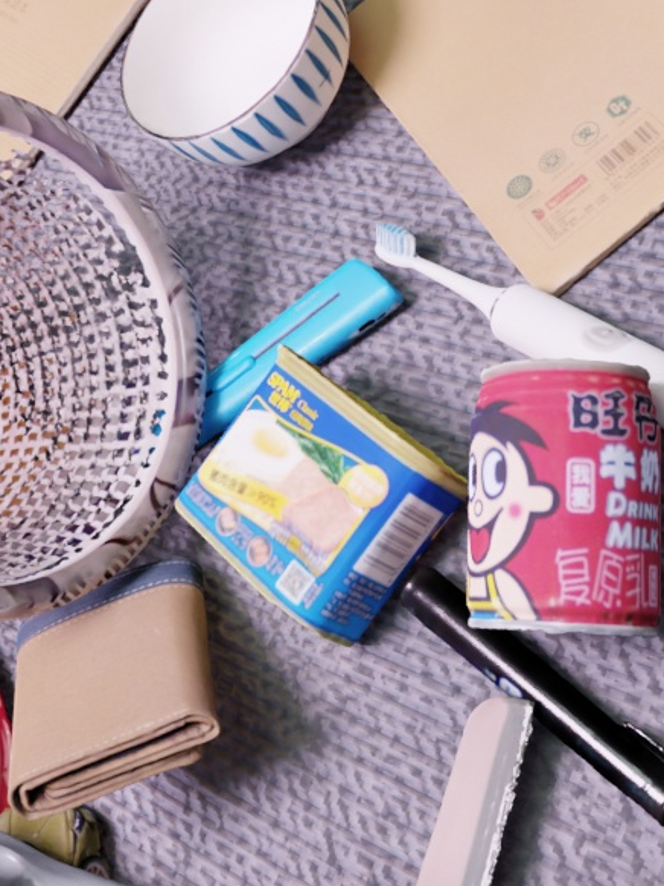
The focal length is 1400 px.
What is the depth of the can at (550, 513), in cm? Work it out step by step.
Endpoints: (563, 361), (563, 632)
Actual size ~ 9.7 cm
Apparent size = 632 - 361 = 271 px
Distance from the camera = focal length * actual size / apparent size = 1400 * 9.7 / 271 = 50.1 cm
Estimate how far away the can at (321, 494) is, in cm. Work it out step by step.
Endpoints: (224, 433), (409, 572)
Actual size ~ 9.6 cm
Apparent size = sqrt((409 - 224)**2 + (572 - 433)**2) = 231 px
Distance from the camera = focal length * actual size / apparent size = 1400 * 9.6 / 231 = 58.2 cm
